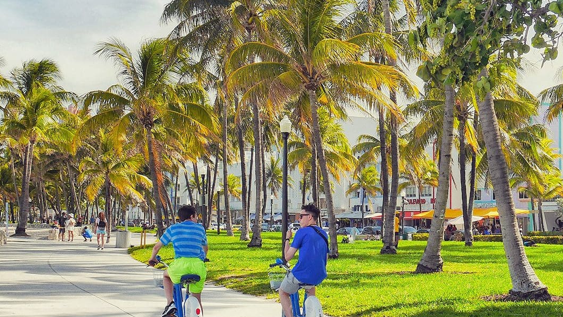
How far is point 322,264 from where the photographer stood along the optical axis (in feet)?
25.6

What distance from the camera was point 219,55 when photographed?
36084 millimetres

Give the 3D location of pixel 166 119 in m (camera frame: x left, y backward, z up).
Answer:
(4.69, -31.73, 1.60)

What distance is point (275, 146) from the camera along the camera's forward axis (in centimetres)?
6387

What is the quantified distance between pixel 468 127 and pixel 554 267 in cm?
897

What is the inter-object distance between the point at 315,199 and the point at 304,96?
16.1ft

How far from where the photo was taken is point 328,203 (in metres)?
24.2

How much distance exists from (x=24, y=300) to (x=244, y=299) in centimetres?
376

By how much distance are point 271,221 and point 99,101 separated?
46396mm

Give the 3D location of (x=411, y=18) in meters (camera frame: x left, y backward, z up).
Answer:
(-4.39, -25.75, 4.73)

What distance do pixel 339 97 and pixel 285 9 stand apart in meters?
3.51

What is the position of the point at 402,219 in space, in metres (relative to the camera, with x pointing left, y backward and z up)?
(-8.99, -56.37, -4.50)

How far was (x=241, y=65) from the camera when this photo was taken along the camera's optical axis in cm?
2426

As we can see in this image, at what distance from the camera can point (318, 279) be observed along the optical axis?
777 cm

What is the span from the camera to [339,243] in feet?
126

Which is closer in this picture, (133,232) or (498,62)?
(498,62)

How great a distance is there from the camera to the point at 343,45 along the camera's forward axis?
65.9 ft

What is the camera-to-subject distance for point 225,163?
1622 inches

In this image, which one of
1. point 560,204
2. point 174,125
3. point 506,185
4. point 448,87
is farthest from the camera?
point 560,204

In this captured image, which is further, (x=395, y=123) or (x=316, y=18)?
(x=395, y=123)

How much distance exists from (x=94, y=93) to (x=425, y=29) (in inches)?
980

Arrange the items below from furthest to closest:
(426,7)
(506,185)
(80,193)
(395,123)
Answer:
1. (80,193)
2. (395,123)
3. (506,185)
4. (426,7)

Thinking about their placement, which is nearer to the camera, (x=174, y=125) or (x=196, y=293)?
(x=196, y=293)
